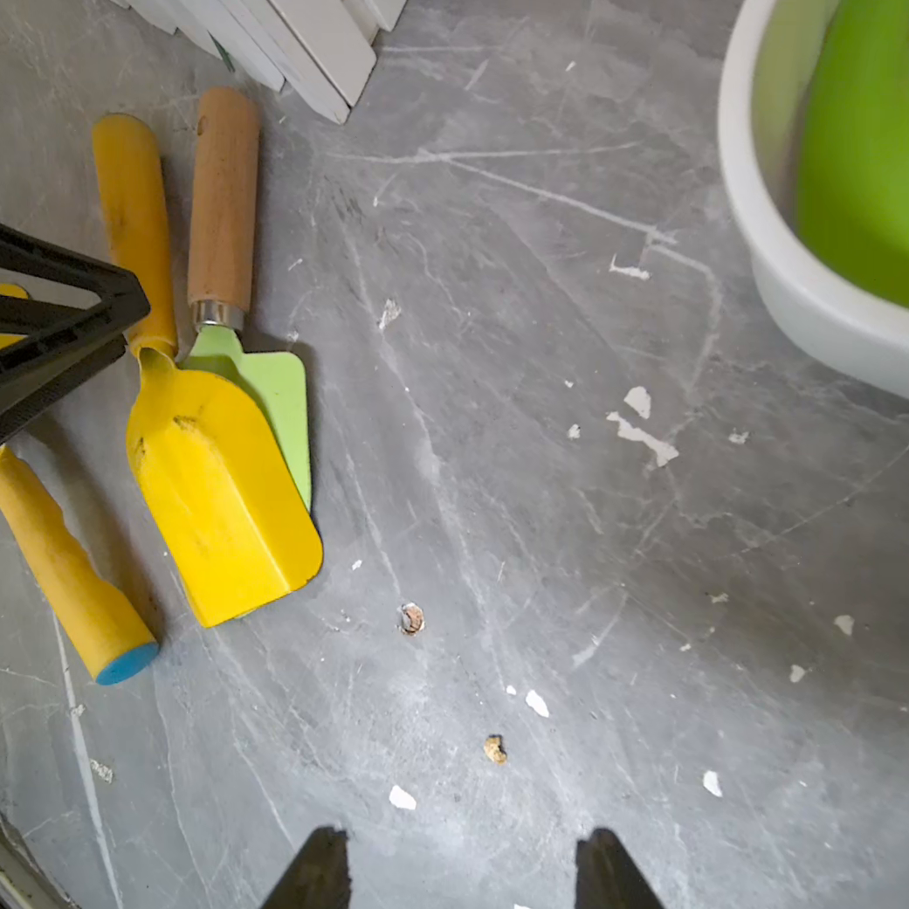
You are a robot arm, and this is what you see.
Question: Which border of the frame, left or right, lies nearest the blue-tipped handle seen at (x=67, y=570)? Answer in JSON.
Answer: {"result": "left"}

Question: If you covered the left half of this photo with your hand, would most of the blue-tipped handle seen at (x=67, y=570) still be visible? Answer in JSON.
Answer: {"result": "no"}

